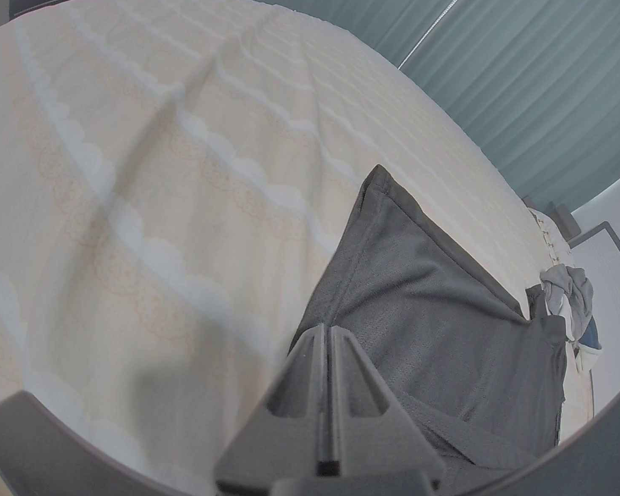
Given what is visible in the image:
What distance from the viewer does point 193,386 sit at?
7.8cm

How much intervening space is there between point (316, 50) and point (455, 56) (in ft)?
3.972

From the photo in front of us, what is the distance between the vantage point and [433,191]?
0.858 ft

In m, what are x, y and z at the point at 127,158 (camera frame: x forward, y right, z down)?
(0.094, -0.101, -0.045)

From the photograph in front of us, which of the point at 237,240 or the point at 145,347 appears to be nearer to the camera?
the point at 145,347

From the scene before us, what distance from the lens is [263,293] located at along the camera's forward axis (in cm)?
10.9

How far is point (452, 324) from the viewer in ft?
0.509

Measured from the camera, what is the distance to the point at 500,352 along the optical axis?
0.549ft

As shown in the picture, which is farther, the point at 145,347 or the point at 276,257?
the point at 276,257

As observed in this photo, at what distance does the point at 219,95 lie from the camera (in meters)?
0.151

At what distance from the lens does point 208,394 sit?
0.080m

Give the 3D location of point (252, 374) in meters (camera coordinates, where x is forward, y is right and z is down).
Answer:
(0.091, -0.026, 0.057)

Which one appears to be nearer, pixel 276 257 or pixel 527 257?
pixel 276 257

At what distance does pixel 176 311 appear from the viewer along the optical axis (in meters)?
0.087

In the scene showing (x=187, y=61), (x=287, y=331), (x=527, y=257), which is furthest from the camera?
(x=527, y=257)

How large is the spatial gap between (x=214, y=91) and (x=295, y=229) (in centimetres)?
14.2

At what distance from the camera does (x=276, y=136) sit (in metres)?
0.160

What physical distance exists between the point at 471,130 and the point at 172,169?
164.0 cm

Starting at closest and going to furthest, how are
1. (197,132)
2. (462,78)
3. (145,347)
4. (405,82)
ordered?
1. (145,347)
2. (197,132)
3. (405,82)
4. (462,78)

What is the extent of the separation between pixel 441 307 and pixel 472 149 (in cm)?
92.0

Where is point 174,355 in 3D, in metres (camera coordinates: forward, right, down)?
(0.080, -0.056, 0.046)

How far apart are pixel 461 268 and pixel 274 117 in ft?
0.768

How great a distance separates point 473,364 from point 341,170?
0.204 meters
